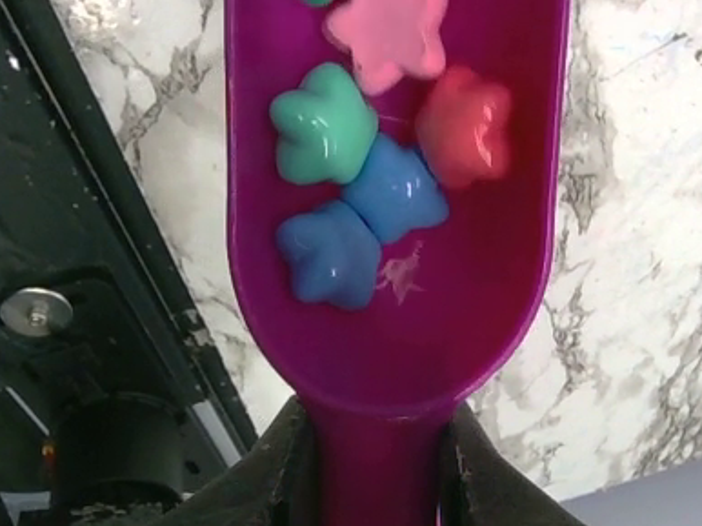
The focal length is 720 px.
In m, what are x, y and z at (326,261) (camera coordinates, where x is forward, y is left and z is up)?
(0.136, 0.004, 0.000)

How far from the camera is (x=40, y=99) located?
0.29m

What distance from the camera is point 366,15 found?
13.0 centimetres

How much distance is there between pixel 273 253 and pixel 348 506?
0.05 m

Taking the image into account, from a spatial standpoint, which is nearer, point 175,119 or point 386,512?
point 386,512

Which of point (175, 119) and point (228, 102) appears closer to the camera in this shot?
point (228, 102)

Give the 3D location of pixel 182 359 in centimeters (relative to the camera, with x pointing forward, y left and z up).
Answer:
(38.9, 8.9, -5.2)

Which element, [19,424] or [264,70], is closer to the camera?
[264,70]

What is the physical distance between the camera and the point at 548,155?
0.12 metres

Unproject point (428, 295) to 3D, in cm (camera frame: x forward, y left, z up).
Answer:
(13.8, -1.5, -0.6)

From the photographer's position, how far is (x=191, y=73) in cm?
29.1

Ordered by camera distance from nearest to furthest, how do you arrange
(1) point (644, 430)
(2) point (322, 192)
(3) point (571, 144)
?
(2) point (322, 192), (3) point (571, 144), (1) point (644, 430)

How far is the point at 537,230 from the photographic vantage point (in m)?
0.12

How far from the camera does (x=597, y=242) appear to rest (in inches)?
15.43

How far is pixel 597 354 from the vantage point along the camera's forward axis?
0.46m

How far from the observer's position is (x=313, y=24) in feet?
0.44

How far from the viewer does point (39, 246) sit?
1.077ft

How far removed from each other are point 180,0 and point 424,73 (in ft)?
0.56

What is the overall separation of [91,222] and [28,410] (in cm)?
12.9

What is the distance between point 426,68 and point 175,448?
0.30 meters

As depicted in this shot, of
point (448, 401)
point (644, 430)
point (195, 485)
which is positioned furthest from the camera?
point (644, 430)

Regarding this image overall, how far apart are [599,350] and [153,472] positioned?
28.3cm

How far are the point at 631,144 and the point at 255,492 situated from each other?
31.3 cm
